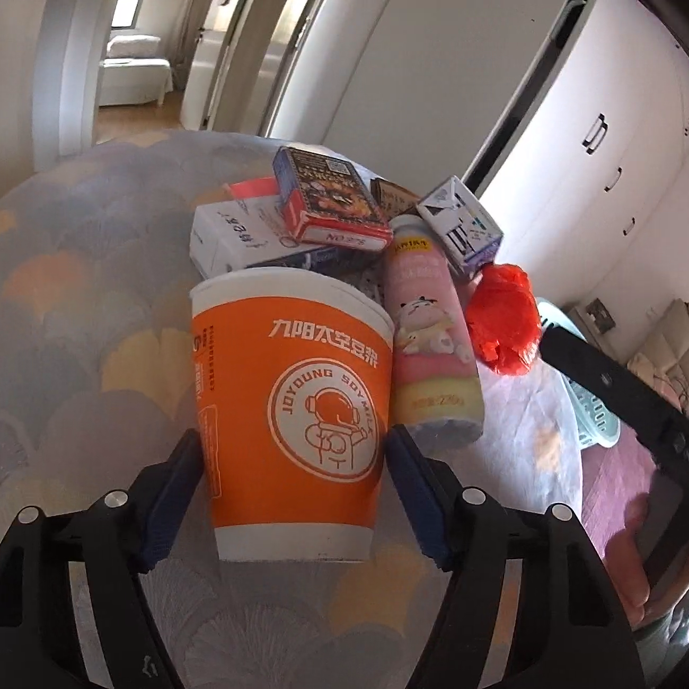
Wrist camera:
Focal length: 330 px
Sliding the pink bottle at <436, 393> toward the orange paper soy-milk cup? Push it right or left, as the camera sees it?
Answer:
left
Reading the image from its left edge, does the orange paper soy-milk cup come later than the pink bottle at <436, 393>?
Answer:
no
